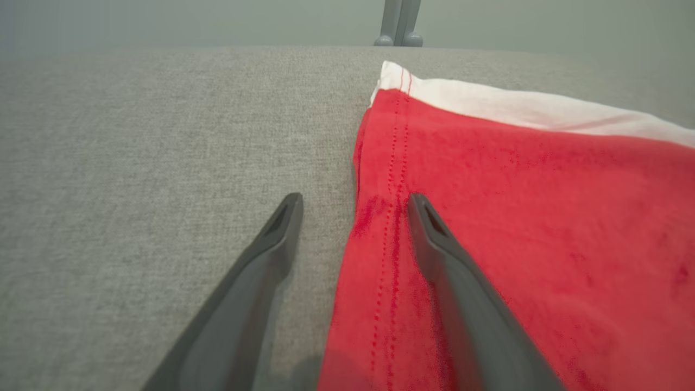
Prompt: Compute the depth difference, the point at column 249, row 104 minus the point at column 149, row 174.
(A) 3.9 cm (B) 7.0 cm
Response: (A)

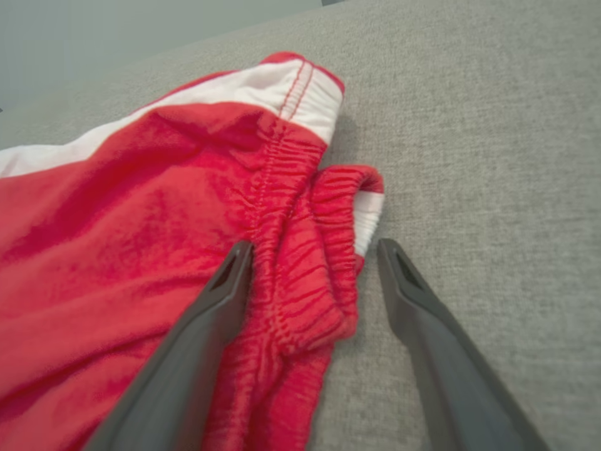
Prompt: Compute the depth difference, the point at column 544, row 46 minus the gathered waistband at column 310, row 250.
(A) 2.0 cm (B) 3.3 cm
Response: (B)

